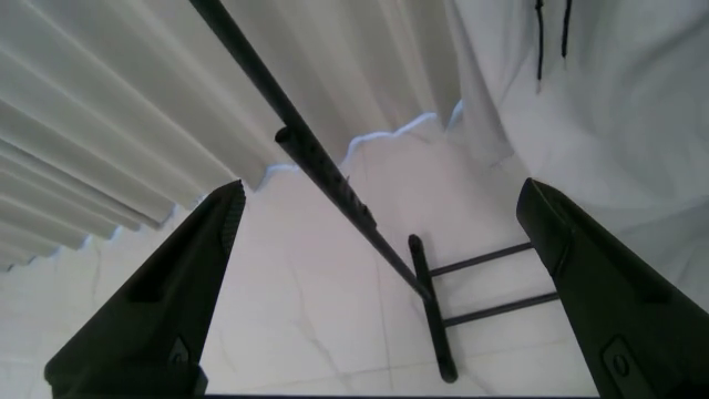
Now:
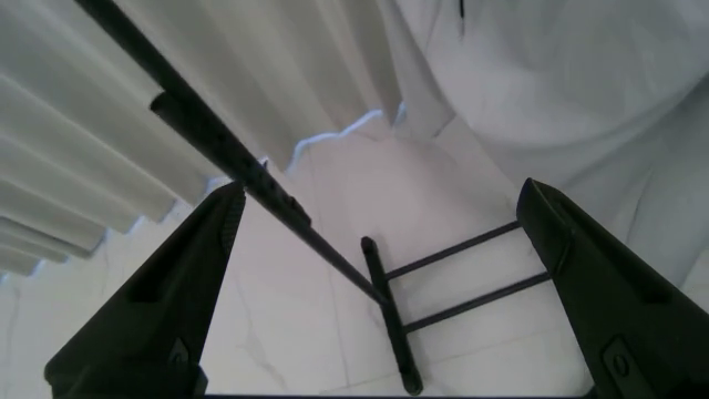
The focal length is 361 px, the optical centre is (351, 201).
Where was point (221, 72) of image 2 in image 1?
[291, 73]
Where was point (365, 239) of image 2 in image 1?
[412, 237]
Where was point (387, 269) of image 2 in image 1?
[431, 267]
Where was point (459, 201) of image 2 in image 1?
[505, 208]
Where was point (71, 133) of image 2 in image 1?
[157, 121]
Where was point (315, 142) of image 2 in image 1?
[369, 140]
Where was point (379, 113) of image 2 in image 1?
[433, 116]
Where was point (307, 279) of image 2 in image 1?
[356, 268]
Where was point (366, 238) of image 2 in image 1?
[413, 236]
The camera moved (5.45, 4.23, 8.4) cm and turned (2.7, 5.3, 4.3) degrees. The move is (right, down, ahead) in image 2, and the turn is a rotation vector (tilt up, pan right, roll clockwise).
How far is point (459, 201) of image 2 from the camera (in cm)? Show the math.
Match in image 1: (505, 208)
Lens distortion: small
With the camera's turn undone = (505, 208) rotated by (-2.7, -5.3, -4.3) degrees = (468, 215)
Parallax in y = 215 - 201 = 14 px
Pixels from centre = 215 - 201 = 14 px
Depth = (focal length * move down - pixels from centre * move ahead) / parallax = (361 * 4.23 - 14 * 8.4) / 14 = (1527.03 - 117.6) / 14 = 1409.43 / 14 = 100.7 cm
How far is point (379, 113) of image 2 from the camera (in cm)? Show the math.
Match in image 1: (433, 116)
Lens distortion: small
With the camera's turn undone = (433, 116) rotated by (-2.7, -5.3, -4.3) degrees = (392, 130)
Parallax in y = 130 - 113 = 17 px
Pixels from centre = 130 - 201 = -71 px
Depth = (focal length * move down - pixels from centre * move ahead) / parallax = (361 * 4.23 - (-71) * 8.4) / 17 = (1527.03 - (-596.4)) / 17 = 2123.43 / 17 = 124.9 cm
